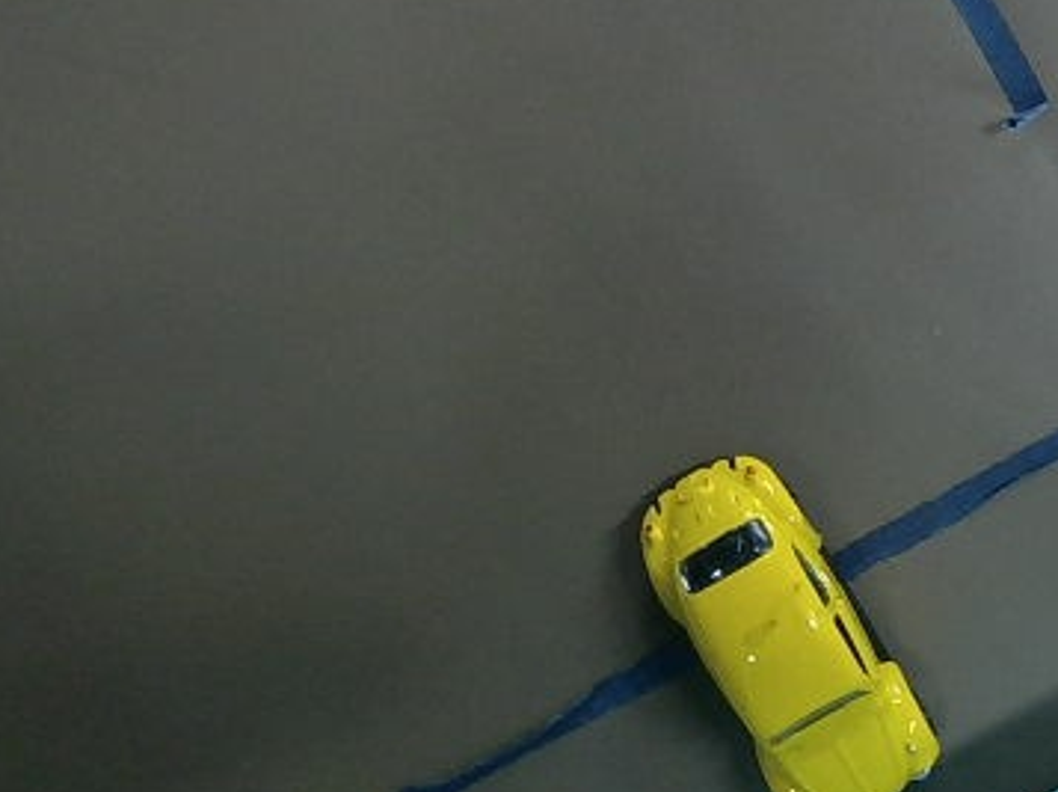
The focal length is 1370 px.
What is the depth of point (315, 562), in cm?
40.3
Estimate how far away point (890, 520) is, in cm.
39.8
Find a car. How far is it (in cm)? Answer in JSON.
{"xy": [739, 565], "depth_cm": 37.0}
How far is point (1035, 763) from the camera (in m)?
0.400
